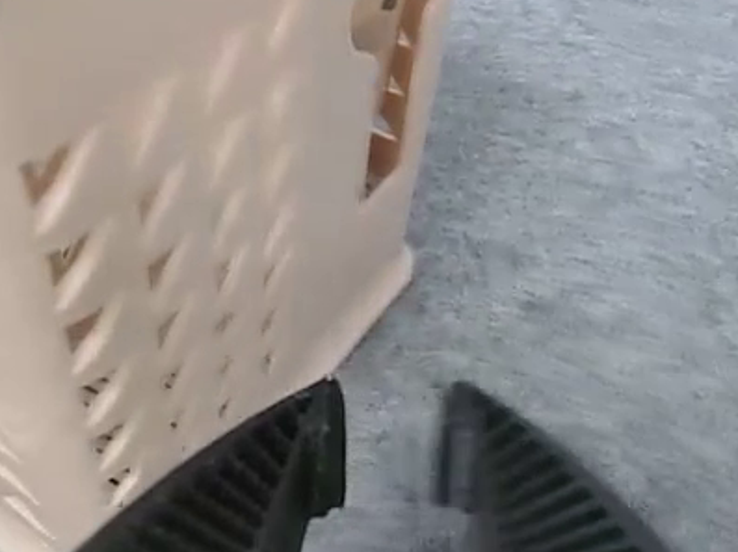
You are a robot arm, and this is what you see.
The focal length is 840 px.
* **range to the point at [673, 58]:** 14.9 inches
* **estimated depth of the basket wall at [112, 164]:** 4.6 inches
* **closest to lens, the point at [627, 329] or the point at [222, 354]:** the point at [222, 354]
* **the point at [13, 378] z distance from camera:** 5.1 inches
* **depth of the point at [718, 515]:** 8.8 inches
* **the basket wall at [112, 164] → the point at [13, 378] length:** 1.5 inches
* **farther from camera (the point at [155, 539] vs the point at [400, 136]):** the point at [400, 136]
